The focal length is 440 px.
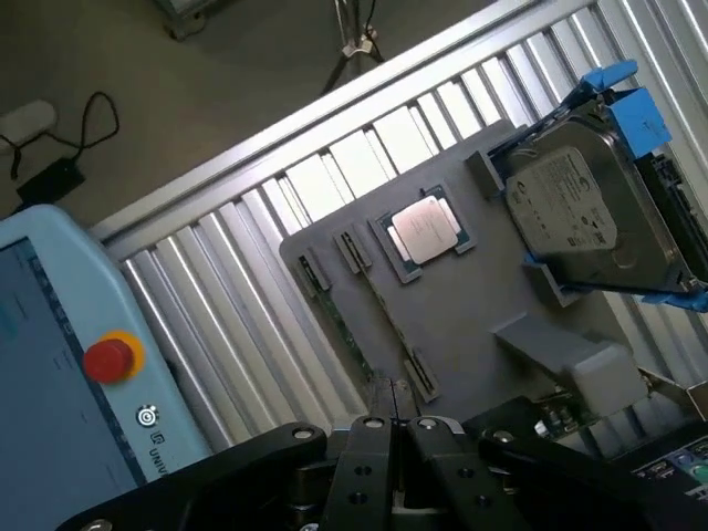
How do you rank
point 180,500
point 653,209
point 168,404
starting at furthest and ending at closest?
1. point 168,404
2. point 653,209
3. point 180,500

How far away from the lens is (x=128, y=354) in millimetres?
306

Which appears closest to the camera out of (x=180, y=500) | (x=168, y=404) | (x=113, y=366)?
(x=180, y=500)

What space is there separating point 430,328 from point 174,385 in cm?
20.0

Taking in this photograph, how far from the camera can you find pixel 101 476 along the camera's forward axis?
1.069ft

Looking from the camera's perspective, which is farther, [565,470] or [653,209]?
[653,209]

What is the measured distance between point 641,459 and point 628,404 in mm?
177

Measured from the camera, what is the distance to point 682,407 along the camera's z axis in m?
0.35

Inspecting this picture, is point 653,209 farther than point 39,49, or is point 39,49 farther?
point 39,49

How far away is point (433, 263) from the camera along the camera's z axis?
0.34 meters

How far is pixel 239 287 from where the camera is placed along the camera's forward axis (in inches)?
14.02

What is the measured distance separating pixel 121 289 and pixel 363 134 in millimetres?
219

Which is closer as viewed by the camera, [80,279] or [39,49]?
[80,279]

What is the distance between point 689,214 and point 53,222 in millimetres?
386

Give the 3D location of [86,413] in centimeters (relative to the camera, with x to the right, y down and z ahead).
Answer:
(-20.0, 10.7, 32.3)

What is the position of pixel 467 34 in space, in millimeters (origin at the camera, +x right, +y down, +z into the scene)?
(91, -188, 344)

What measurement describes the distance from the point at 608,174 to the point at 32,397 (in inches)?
16.05

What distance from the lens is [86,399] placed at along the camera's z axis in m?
0.32

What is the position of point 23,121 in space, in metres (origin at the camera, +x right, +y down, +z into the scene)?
(-0.917, -0.417, 1.199)

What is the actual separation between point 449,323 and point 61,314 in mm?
293

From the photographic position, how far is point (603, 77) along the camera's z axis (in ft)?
0.59

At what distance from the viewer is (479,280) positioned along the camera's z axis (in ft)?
1.12

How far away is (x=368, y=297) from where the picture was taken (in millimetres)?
344
